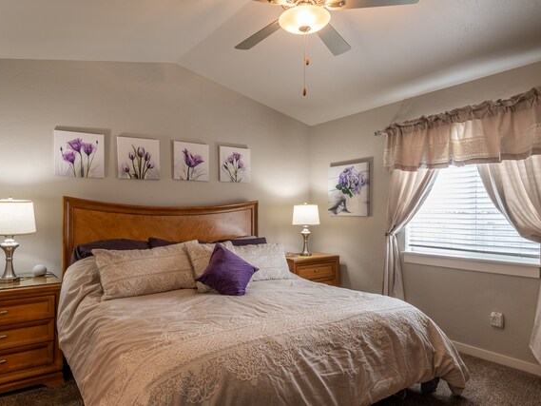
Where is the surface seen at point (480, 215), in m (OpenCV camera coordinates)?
(1.87, 0.11, 3.23)

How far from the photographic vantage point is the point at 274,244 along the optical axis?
11.4 ft

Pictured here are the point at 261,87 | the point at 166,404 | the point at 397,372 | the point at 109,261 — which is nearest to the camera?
the point at 166,404

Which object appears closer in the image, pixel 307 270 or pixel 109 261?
pixel 109 261

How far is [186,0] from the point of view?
8.20ft

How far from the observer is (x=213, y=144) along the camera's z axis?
4.08m

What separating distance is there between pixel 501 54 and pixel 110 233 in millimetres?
3554

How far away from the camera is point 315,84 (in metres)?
3.77

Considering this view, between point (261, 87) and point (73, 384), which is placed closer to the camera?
point (73, 384)

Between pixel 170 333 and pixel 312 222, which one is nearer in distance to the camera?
pixel 170 333

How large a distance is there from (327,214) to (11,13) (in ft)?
11.8

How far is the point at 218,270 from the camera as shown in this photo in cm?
269

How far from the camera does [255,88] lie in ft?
13.4

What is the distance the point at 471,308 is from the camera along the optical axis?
322cm

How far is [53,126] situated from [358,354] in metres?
3.06

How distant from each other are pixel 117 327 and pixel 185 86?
9.01ft

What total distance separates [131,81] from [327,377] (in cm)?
319

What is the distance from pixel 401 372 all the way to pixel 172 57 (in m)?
3.35

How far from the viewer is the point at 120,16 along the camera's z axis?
2.56 metres

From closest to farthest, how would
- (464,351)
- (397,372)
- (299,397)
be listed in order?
(299,397) < (397,372) < (464,351)

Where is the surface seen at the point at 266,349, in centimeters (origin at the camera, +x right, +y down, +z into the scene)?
(-2, 68, 167)

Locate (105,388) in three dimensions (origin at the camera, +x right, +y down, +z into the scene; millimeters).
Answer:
(-751, 841, 1635)

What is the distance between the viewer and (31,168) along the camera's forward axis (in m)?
3.06
